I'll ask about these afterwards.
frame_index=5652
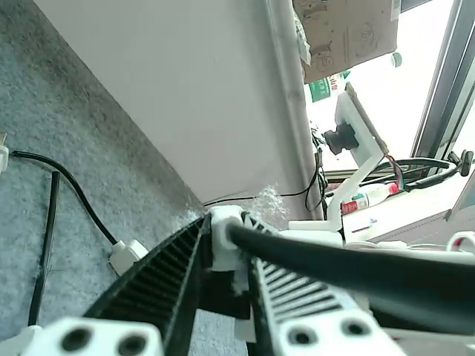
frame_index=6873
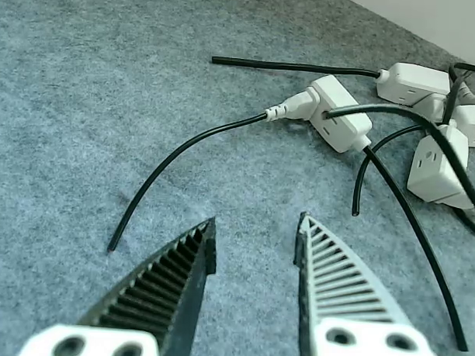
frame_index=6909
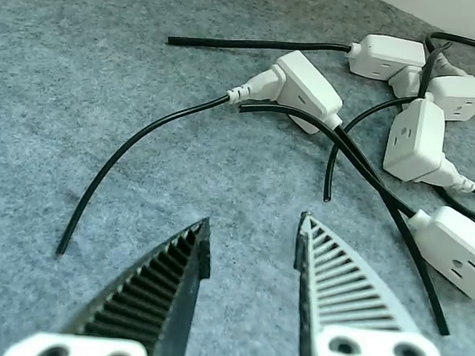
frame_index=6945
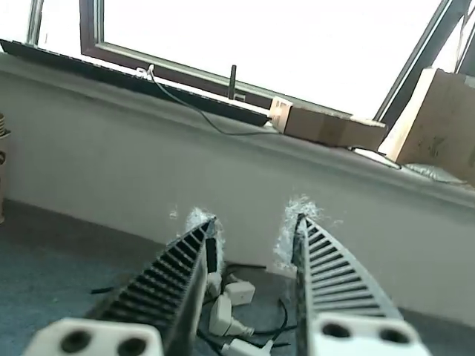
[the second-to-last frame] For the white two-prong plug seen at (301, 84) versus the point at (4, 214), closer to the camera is the point at (4, 214).
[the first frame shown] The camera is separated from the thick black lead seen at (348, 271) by eight centimetres.
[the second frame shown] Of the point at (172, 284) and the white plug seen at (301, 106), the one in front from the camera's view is the point at (172, 284).
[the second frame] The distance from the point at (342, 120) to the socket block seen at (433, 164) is six centimetres.
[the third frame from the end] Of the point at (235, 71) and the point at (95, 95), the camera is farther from the point at (235, 71).
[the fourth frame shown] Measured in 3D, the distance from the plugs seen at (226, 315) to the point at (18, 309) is twenty-five centimetres.
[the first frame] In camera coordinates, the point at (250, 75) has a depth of fifty-two centimetres.
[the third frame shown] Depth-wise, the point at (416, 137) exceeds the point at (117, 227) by four centimetres.
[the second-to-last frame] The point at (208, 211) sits twenty centimetres from the camera.
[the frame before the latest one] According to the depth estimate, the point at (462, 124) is thirty centimetres from the camera.
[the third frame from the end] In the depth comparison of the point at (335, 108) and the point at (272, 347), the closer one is the point at (272, 347).
